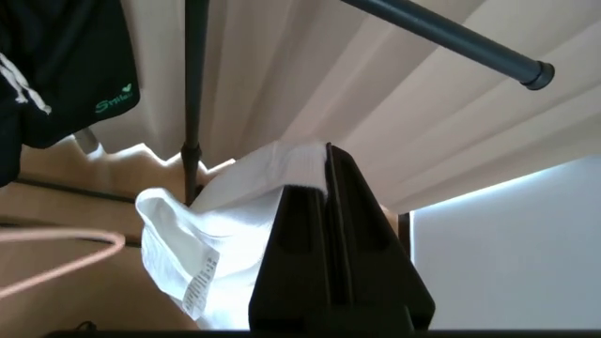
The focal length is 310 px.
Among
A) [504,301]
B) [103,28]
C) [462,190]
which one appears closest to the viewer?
[103,28]

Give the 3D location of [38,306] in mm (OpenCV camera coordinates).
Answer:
(-879, 458, 1005)

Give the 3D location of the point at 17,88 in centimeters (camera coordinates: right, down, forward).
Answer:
(-41.8, -12.0, 44.3)

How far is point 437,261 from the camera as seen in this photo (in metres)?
1.282

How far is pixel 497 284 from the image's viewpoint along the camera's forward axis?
1014 millimetres

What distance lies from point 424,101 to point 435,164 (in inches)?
14.15

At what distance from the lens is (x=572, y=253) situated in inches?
32.90

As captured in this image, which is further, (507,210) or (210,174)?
(210,174)

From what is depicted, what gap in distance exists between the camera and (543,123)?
2.461 feet

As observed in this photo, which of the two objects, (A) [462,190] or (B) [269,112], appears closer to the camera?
(B) [269,112]

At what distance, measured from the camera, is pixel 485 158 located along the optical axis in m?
0.939

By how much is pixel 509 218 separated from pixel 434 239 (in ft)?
1.166

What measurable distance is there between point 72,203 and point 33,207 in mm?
121

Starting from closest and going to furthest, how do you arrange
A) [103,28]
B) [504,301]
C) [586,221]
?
1. [103,28]
2. [586,221]
3. [504,301]

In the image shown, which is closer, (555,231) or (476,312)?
(555,231)

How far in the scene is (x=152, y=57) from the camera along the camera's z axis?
72.9cm

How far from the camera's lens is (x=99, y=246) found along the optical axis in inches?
44.00

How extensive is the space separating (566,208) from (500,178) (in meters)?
0.202

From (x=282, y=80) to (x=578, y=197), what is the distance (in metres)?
0.889

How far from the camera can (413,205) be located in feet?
4.568

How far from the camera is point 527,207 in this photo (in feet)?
3.197

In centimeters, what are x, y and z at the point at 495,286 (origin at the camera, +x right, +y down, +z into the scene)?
(65.9, 39.5, 101.9)

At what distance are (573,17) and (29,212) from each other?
1.602 m
